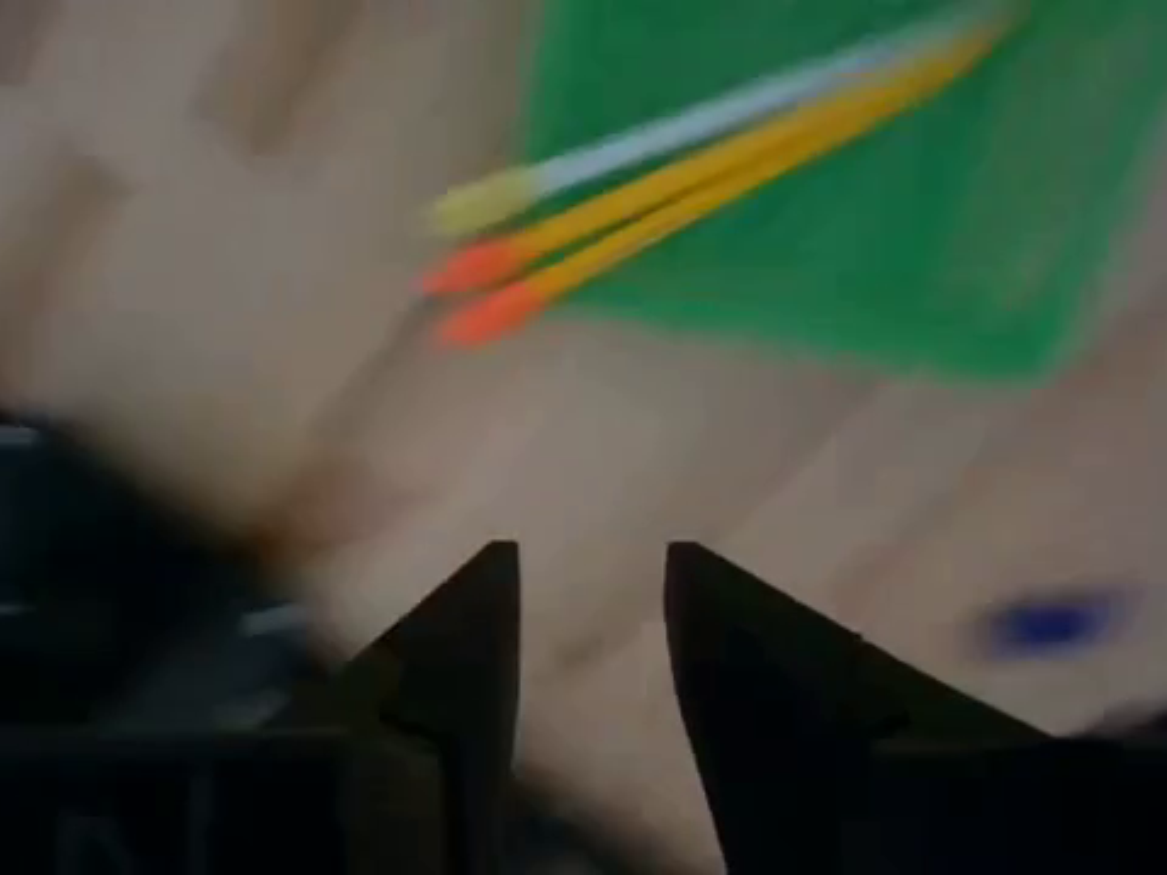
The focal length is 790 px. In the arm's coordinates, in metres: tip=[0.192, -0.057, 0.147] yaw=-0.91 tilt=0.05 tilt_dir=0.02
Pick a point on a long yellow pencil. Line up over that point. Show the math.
Long yellow pencil: pixel (626, 205)
Going straight down, the gripper lands at: (549, 352)
Error right in the picture ≈ 0.017 m
Error up in the picture ≈ 0.049 m
Picture right, in the arm's axes = (cos(yaw), sin(yaw)) = (cos(-0.91), sin(-0.91)) = (0.614, -0.790)
Picture up, in the arm's axes = (-sin(yaw), cos(yaw)) = (0.790, 0.614)
Move = error right · picture right + error up · picture up = 0.017 · (0.614, -0.790) + 0.049 · (0.790, 0.614) = (0.049, 0.017) m
Goal = tip + move = (0.192, -0.057) + (0.049, 0.017) = (0.241, -0.040) m
Length of the move = √(0.049² + 0.017²) = 0.052 m
Lined up before the move (within 0.02 m)? 0.052 ≥ 0.02, so no
